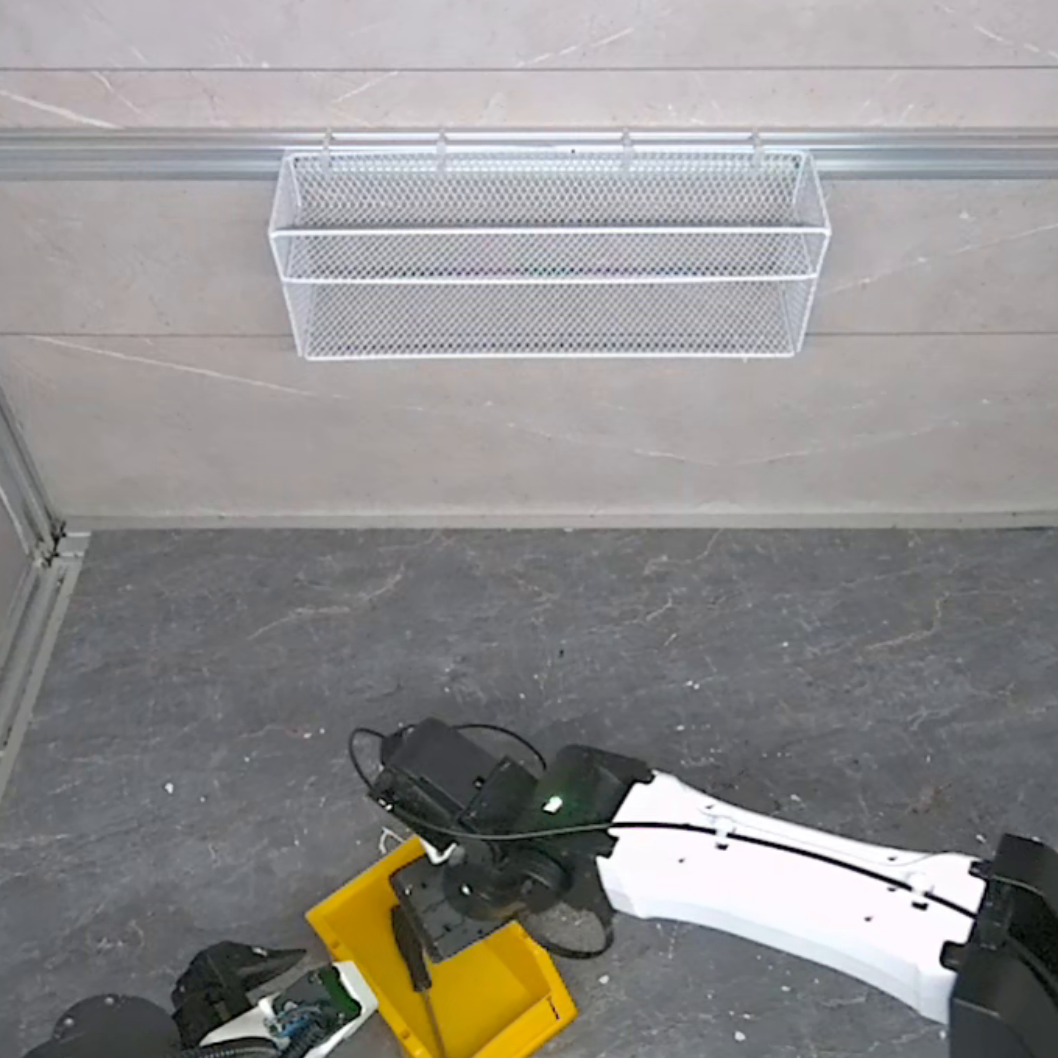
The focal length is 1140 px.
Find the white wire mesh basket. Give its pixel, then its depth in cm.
(726, 245), 92.5 cm
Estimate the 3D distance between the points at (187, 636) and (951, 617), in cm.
77.3
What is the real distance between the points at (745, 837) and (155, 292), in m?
0.792
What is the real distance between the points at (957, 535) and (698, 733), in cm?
40.4
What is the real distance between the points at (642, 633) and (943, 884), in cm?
64.5
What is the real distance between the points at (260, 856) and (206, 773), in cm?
10.3
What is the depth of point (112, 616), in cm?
115.8
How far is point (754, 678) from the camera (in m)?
1.109
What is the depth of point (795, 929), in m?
0.540
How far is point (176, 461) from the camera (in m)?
1.203
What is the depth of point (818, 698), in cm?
109.1
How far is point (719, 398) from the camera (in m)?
1.154
